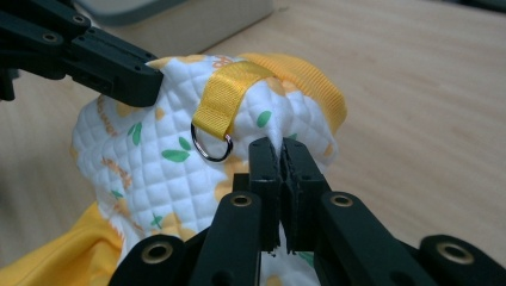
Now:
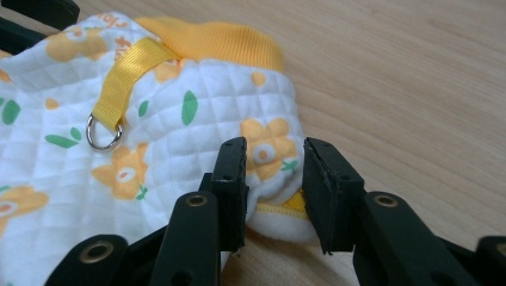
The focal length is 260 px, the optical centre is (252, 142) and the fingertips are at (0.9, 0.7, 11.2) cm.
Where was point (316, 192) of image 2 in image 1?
[390, 259]
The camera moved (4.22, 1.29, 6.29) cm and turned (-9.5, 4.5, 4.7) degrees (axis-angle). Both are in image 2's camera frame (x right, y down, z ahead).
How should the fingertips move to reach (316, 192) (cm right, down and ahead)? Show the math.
Same point in image 1: (390, 259)
Lens distortion: small
With the camera's turn undone = (390, 259) rotated by (9.5, -4.5, -4.7) degrees = (365, 198)
Shift in x = 365 - 316 = 49 px
Pixels from centre = 365 - 252 = 113 px
Depth = (focal length × move right - pixels from centre × move ahead) / shift = (260 × 4.22 - 113 × 6.29) / 49 = (1097.2 - 710.77) / 49 = 386.43 / 49 = 7.9 cm
Right of the camera = (x - centre x) × depth / focal length = (316 - 252) × 7.9 / 260 = 1.9 cm
Down from the camera = (y - centre y) × depth / focal length = (192 - 142) × 7.9 / 260 = 1.5 cm
From the fingertips = (right, down, depth) - fingertips = (1.9, 1.5, 7.9) - (0.9, 0.7, 11.2) = (1.0, 0.8, -3.3) cm
Between the fingers? maybe
